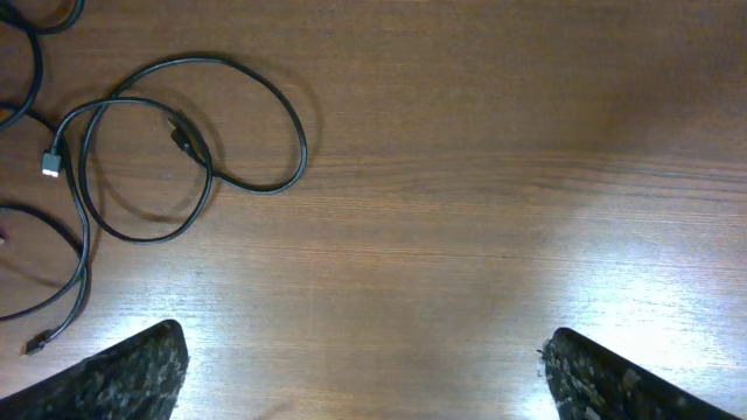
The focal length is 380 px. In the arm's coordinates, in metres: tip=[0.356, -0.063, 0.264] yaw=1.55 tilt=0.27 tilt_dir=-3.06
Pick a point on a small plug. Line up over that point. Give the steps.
Small plug: pixel (50, 158)
Going straight down, the gripper lands at: (381, 192)
Offset right in the image: about -0.316 m
Offset up in the image: about 0.031 m
Image right, in the arm's axes = (cos(yaw), sin(yaw)) = (cos(1.55), sin(1.55)) = (0.021, 1.000)
Image up, in the arm's axes = (-sin(yaw), cos(yaw)) = (-1.000, 0.021)
Move = offset right * image right + offset up * image up = -0.316 * (0.021, 1.000) + 0.031 * (-1.000, 0.021) = (-0.038, -0.315) m
New position = tip + move = (0.356, -0.063) + (-0.038, -0.315) = (0.318, -0.378) m
Length of the move = sqrt((-0.038)^2 + (-0.315)^2) = 0.317 m
Lined up to begin with (within 0.02 m)? 0.317 >= 0.02, so no
